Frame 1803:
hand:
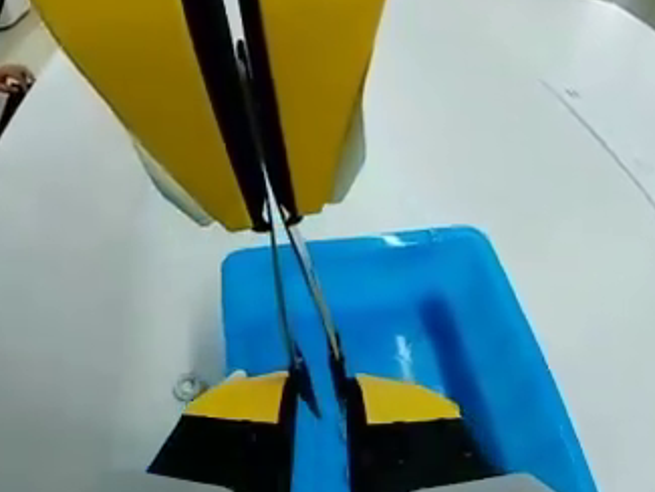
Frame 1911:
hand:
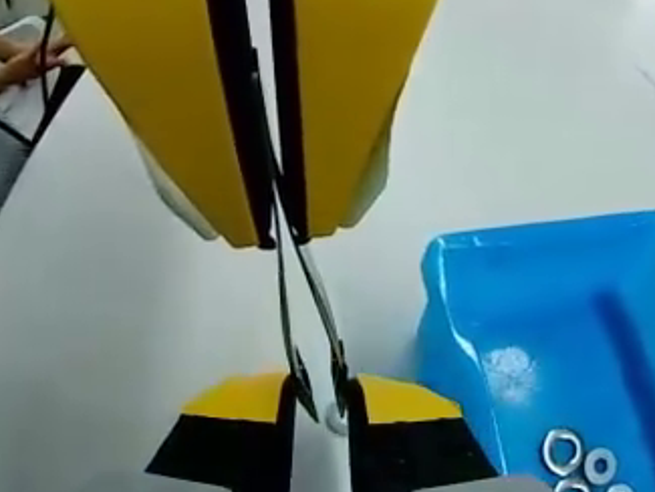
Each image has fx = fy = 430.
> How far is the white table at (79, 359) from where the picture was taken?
6.1 inches
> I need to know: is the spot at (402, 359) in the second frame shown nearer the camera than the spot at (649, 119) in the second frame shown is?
yes
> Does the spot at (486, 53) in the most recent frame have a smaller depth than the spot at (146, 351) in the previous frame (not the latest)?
no
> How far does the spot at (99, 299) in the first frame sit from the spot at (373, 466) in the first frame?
7.7 inches
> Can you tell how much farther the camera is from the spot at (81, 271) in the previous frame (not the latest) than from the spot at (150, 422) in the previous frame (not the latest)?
1.9 inches
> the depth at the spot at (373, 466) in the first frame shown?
2.9 inches
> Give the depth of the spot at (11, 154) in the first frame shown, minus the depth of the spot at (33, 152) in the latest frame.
1.8 inches
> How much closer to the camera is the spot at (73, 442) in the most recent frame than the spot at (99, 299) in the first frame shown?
3.2 inches
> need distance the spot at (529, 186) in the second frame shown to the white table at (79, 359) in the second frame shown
9.7 inches
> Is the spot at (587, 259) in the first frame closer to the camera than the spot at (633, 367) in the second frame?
no
